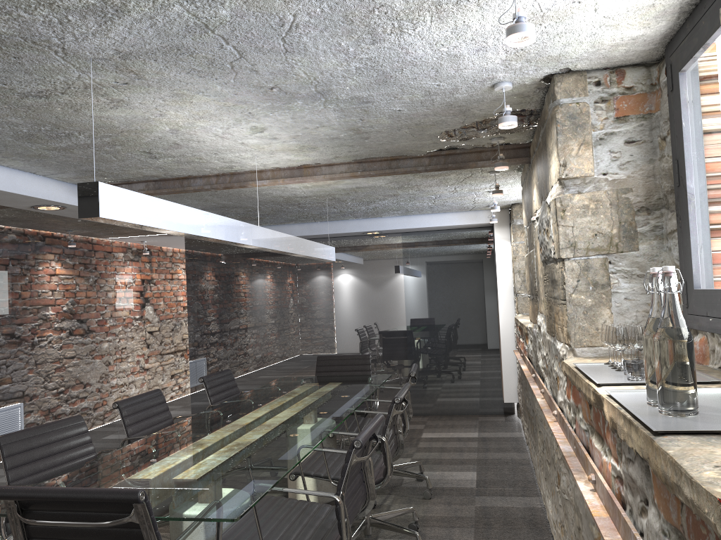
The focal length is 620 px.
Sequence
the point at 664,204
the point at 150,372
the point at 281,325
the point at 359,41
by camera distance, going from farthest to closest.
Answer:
the point at 281,325, the point at 150,372, the point at 664,204, the point at 359,41

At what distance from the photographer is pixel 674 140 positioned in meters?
2.11

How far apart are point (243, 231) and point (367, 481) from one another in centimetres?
133

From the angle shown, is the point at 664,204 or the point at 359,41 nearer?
the point at 359,41

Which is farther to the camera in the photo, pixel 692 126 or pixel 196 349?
pixel 196 349

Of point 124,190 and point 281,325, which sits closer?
point 124,190

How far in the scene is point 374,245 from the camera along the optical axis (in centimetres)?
698

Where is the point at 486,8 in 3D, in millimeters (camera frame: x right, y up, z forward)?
(360, 751, 1788)

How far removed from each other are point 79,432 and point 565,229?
2358 mm

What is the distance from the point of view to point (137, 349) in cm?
629

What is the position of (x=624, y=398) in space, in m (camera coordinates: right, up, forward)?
(0.62, -0.30, 1.46)

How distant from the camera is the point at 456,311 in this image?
22.2 feet

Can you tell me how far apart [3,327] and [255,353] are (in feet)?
10.0

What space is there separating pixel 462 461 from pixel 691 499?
4.20m

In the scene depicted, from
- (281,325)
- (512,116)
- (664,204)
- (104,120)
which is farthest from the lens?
(281,325)

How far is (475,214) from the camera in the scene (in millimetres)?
6368

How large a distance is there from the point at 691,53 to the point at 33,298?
4725 mm

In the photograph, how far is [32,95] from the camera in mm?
2330

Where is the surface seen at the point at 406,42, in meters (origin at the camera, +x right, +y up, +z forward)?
(0.15, 0.73, 2.01)

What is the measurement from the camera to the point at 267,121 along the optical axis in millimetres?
2819

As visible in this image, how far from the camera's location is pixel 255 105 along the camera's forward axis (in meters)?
2.59

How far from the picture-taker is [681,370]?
1.23m

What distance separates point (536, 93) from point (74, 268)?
14.1 ft
